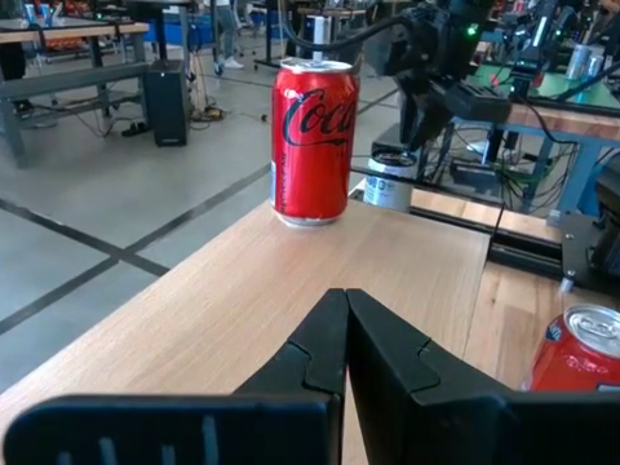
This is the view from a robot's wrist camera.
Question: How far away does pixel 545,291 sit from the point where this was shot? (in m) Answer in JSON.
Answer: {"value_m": 0.54}

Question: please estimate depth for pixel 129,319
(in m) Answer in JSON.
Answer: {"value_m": 0.25}

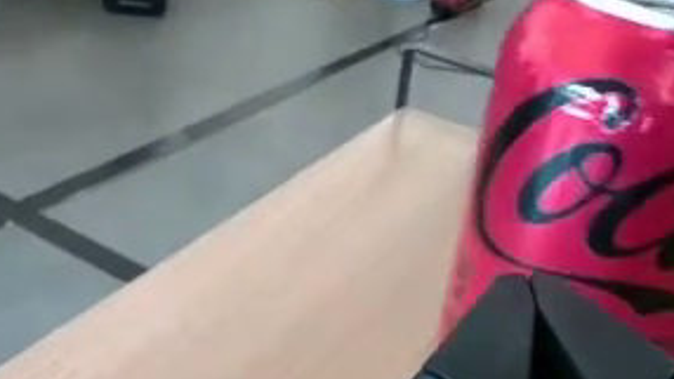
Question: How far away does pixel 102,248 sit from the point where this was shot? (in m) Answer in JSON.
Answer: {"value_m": 1.95}

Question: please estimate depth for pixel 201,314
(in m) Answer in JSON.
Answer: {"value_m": 0.24}

